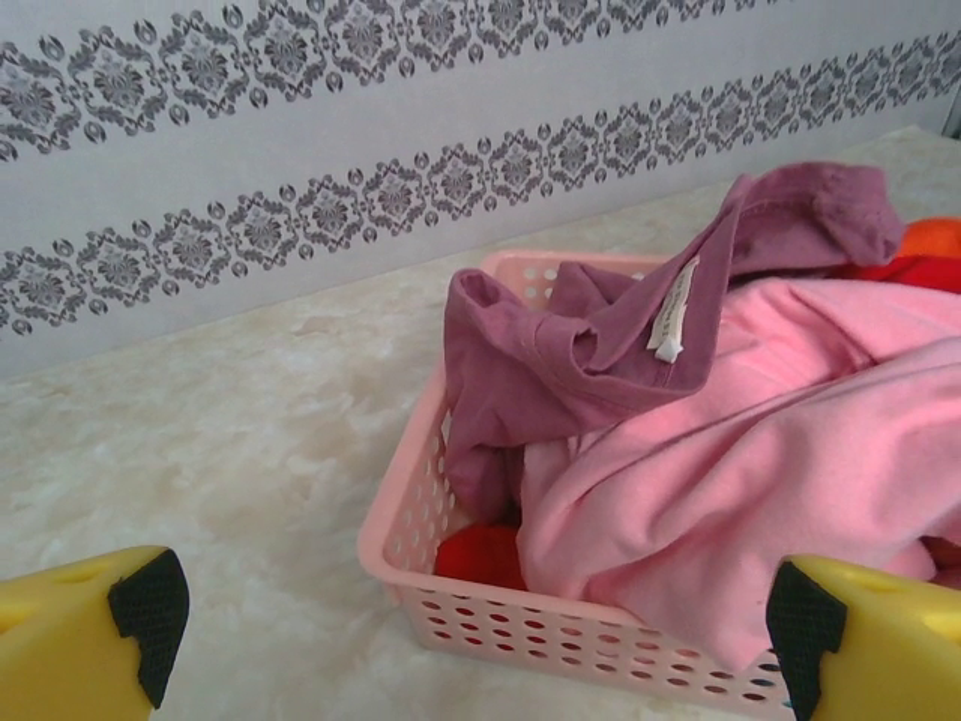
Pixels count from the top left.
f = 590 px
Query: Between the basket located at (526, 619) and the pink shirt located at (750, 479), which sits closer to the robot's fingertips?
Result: the pink shirt
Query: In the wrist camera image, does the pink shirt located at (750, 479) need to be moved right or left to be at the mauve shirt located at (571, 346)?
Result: left
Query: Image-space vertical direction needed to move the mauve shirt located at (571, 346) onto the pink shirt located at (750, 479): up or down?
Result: down
